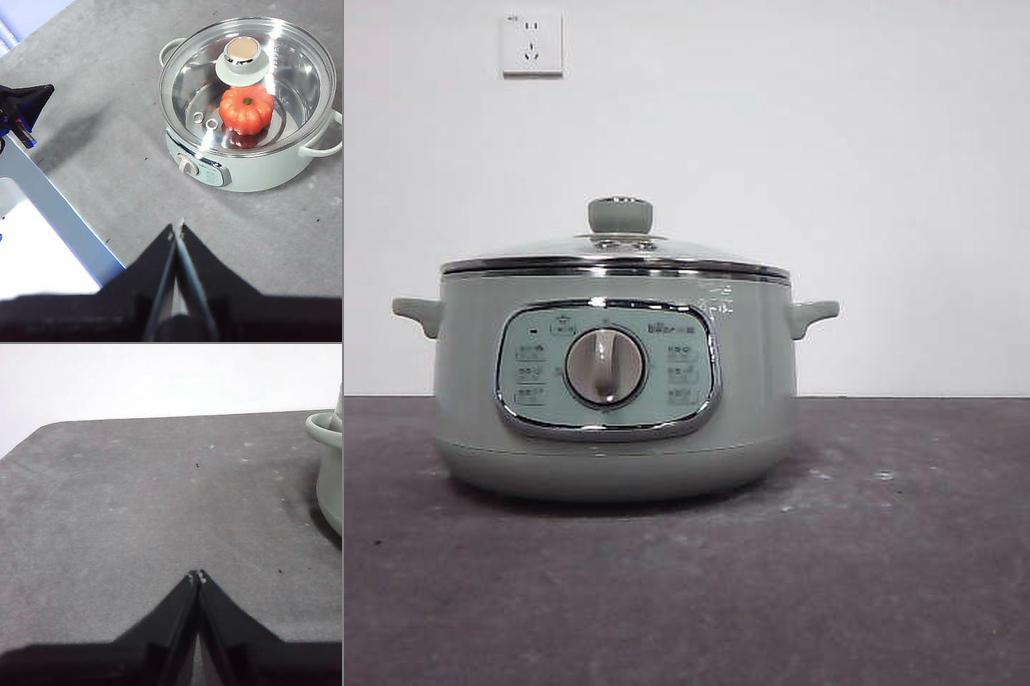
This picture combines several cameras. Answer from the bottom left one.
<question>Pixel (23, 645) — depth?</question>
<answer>10 in</answer>
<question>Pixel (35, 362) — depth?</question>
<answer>28 in</answer>
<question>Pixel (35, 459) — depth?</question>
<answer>23 in</answer>
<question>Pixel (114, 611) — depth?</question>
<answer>11 in</answer>
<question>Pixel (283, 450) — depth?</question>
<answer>21 in</answer>
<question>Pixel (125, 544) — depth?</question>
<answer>14 in</answer>
